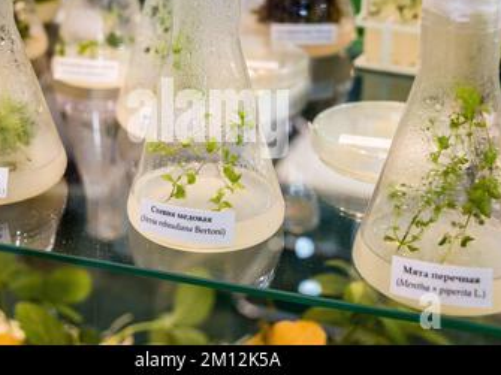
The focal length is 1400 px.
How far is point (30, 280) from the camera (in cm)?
92.3
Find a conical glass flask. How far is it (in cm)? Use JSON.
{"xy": [452, 169], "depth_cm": 64.1}
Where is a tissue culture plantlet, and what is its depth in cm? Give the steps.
Pixel: (450, 180)
Edge pixels: (416, 251), (485, 103)
Apparent span = √((485 - 416)² + (251 - 103)²) = 163 px
Actual span ≈ 7.5 cm
Distance = focal length × actual span / apparent span = 1400 × 7.5 / 163 = 64.4 cm
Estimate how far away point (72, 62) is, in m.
0.909
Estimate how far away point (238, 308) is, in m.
0.886
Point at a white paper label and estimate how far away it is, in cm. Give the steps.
Pixel: (441, 283)
Edge pixels: (391, 274), (492, 290)
Apparent span = √((492 - 391)² + (290 - 274)²) = 102 px
Actual span ≈ 4.7 cm
Distance = focal length × actual span / apparent span = 1400 × 4.7 / 102 = 64.5 cm
